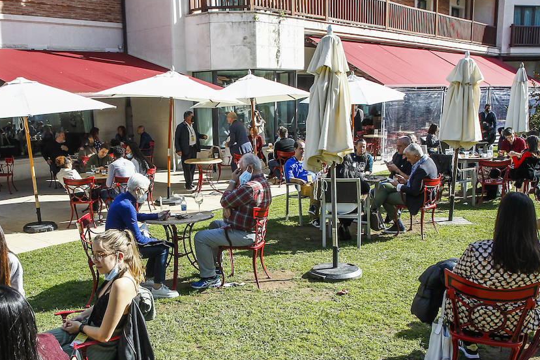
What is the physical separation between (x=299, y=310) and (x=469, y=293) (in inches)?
84.0

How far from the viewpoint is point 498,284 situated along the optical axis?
12.2 ft

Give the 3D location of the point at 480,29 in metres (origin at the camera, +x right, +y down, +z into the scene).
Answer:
(10.34, -7.45, 28.48)

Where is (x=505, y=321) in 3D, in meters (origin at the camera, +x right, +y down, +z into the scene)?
(1.57, 0.96, 3.77)

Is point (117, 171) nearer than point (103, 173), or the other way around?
point (117, 171)

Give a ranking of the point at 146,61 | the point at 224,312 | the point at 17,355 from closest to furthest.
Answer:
the point at 17,355 → the point at 224,312 → the point at 146,61

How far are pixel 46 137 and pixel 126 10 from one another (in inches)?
178

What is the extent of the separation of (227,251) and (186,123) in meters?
6.07

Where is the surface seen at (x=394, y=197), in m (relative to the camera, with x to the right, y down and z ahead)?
(1.86, 0.27, 8.44)

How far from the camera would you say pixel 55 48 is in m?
13.6

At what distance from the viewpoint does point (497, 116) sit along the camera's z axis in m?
22.4

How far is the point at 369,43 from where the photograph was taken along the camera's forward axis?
1984 centimetres

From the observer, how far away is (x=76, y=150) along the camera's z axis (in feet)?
48.1

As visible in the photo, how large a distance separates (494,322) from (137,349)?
240 cm

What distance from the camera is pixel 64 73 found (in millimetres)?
11654

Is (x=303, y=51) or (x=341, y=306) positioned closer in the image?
(x=341, y=306)

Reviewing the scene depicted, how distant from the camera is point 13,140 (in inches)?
537

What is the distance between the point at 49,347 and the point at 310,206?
25.0 ft

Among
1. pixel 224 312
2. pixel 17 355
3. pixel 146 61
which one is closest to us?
pixel 17 355

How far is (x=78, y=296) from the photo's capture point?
5.73 metres

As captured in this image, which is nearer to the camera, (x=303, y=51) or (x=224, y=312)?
(x=224, y=312)

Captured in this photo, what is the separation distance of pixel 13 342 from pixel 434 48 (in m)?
24.2

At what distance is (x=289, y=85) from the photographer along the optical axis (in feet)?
55.8
